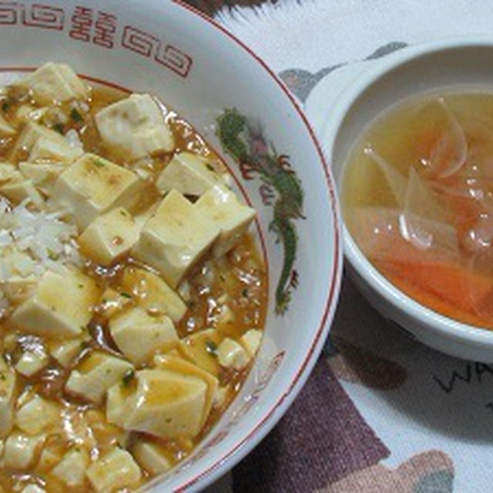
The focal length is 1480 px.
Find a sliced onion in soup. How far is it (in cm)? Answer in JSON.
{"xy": [392, 240], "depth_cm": 51.1}
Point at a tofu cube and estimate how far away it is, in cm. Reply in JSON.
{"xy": [175, 238], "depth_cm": 47.0}
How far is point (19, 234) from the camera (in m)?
0.47
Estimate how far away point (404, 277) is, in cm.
50.1
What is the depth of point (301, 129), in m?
0.49
